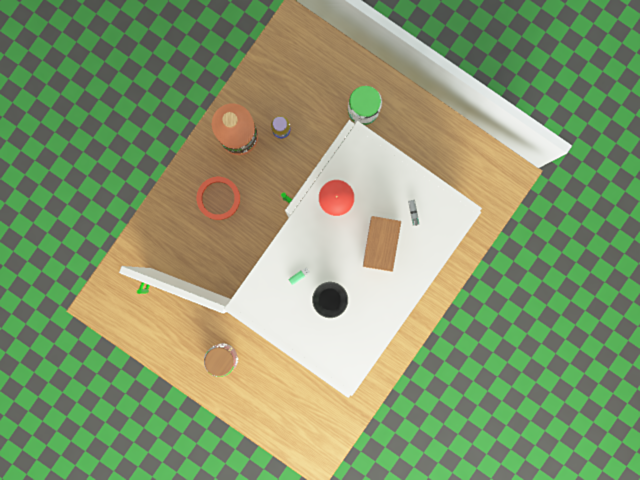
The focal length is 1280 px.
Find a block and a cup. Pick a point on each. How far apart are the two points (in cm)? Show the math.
Block: at (382, 244), depth: about 245.2 cm
Cup: at (330, 300), depth: about 250.7 cm
Difference across the image: about 14.8 cm
Depth difference = 250.7 - 245.2 = 5.5 cm
Distance = sqrt(difference across the image^2 + depth difference^2) = sqrt(14.8^2 + 5.5^2) = 15.8 cm
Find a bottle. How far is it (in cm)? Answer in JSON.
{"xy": [280, 127], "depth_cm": 284.3}
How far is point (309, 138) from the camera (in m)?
2.963
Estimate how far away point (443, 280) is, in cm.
295.3
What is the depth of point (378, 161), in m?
2.519
